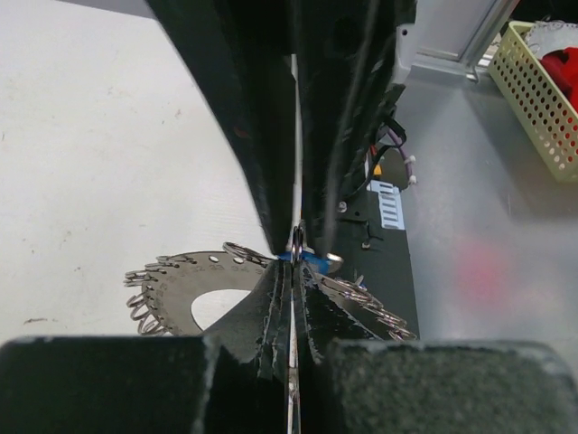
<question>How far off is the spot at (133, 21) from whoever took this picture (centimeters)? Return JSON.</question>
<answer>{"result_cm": 59.3}</answer>
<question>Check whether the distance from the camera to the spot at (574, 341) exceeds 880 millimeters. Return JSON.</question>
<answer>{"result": false}</answer>
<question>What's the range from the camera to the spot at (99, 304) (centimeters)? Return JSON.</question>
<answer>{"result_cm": 35.4}</answer>
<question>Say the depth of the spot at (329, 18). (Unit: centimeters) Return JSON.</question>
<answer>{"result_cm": 9.0}</answer>
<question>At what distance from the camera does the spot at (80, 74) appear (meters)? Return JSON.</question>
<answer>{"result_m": 0.513}</answer>
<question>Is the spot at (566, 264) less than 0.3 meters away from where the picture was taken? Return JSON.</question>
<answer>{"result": false}</answer>
